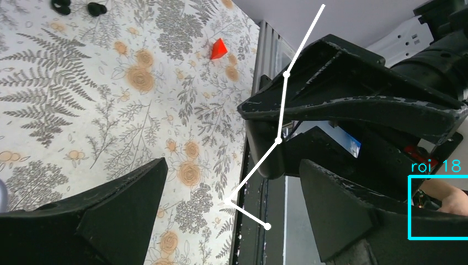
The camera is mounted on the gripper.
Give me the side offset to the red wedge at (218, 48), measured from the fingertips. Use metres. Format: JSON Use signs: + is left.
{"left_m": 0.033}

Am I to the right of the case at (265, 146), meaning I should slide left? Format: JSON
{"answer": false}

